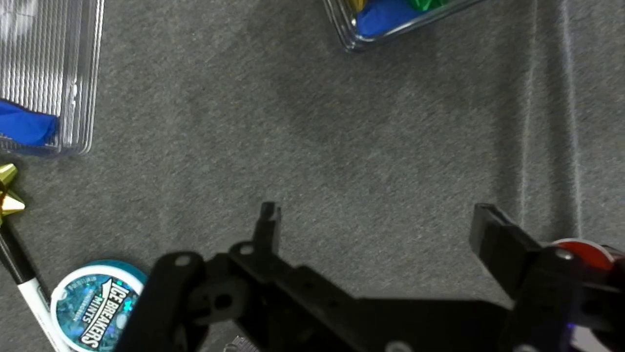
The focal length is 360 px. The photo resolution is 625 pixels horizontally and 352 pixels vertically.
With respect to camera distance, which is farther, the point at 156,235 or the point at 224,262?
the point at 156,235

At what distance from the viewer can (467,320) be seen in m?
0.09

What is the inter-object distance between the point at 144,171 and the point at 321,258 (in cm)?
15.6

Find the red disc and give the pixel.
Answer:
(578, 253)

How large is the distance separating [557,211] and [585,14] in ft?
0.51

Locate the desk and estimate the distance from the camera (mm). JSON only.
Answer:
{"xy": [371, 118], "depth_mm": 279}

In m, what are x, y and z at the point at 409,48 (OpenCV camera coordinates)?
(0.074, -0.098, 0.273)

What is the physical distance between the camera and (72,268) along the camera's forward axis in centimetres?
28.8

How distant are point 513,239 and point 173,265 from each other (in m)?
0.12

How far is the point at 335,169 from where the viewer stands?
0.28 metres

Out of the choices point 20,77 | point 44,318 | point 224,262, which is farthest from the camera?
point 44,318

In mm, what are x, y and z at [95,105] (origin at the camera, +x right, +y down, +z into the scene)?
(-163, -54, 269)

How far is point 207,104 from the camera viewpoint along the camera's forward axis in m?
0.27

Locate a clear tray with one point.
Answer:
(44,69)

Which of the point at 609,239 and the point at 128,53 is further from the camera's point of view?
the point at 609,239

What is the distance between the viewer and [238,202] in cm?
28.6

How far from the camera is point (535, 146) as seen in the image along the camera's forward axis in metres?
0.29

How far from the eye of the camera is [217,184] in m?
0.28

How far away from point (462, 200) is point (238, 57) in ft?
0.69

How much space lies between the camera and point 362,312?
0.260 feet
